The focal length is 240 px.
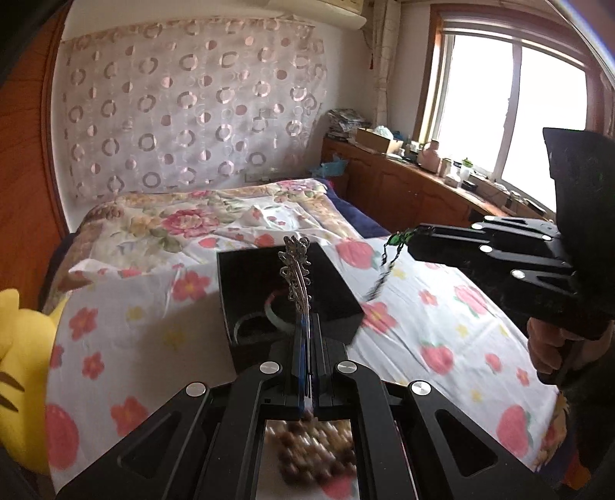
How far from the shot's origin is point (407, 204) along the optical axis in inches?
58.25

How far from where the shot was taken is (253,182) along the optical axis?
2024 millimetres

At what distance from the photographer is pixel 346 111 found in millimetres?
1955

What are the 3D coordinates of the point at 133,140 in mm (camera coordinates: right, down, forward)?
(-1329, -920, 1264)

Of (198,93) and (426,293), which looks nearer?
(426,293)

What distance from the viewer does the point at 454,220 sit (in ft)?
3.92

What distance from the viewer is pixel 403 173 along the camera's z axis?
1439 millimetres

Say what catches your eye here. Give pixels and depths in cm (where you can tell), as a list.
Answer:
- dark chain (391, 266)
- open black box (246, 284): 29.1 cm
- pale bangle (271, 315)
- silver comb (296, 269): 14.6 cm
- strawberry sheet (423, 307): 31.3 cm
- pendant (396, 239): 14.8 cm

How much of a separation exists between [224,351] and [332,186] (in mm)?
1414

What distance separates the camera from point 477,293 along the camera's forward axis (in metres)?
0.36

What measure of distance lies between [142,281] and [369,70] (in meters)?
2.50

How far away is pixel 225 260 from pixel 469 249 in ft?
0.79

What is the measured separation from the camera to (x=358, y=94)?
75.06 inches

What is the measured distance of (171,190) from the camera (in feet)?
5.50

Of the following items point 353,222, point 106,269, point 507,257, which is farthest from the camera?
point 353,222

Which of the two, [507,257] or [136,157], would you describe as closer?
[507,257]

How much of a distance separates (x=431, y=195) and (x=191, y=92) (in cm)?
186.3

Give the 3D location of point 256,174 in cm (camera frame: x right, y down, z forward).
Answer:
(-45.7, -77.8, 198.2)
